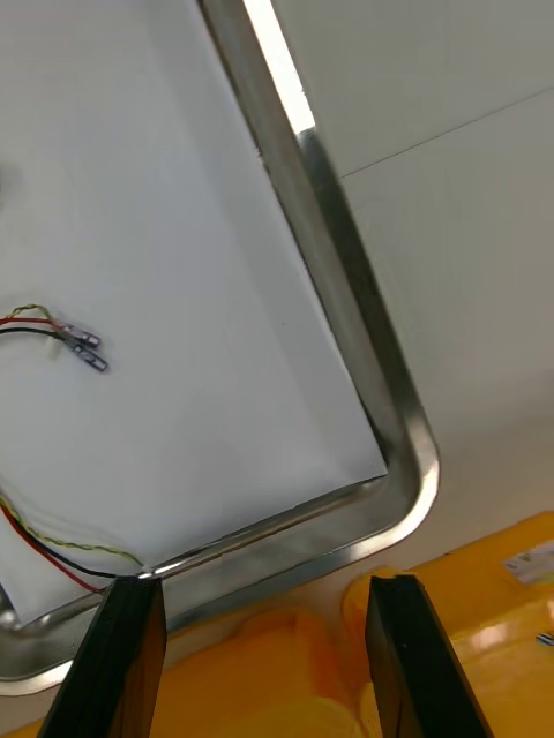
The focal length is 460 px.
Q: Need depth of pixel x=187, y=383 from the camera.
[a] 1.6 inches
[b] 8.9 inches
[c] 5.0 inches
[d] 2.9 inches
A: b
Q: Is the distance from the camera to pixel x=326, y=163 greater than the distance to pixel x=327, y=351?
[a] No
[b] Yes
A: a
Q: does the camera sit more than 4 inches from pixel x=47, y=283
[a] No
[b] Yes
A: b
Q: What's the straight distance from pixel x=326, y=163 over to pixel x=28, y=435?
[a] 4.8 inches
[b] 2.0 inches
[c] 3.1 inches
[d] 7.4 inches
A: d
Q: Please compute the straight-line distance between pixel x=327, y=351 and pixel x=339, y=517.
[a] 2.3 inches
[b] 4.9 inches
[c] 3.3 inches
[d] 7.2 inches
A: c
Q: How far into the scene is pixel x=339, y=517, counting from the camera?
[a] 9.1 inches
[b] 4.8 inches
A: a
